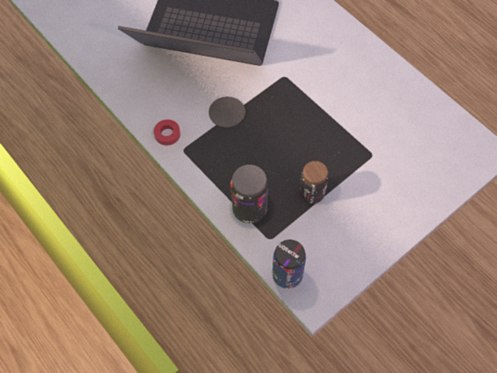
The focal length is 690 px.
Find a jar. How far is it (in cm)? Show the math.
Position in the image: (288, 263)
Edge pixels: (272, 262), (304, 264)
Size in the image = √((304 - 272)² + (264 - 262)²) = 32 px
Physical size ≈ 6.6 cm
Distance from the camera = focal length × physical size / size in the image = 690 × 6.6 / 32 = 142.3 cm
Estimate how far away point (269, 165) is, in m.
1.671
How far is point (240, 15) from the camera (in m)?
1.880
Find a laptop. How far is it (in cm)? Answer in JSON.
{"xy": [211, 26], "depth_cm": 186.0}
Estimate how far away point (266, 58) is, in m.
1.824
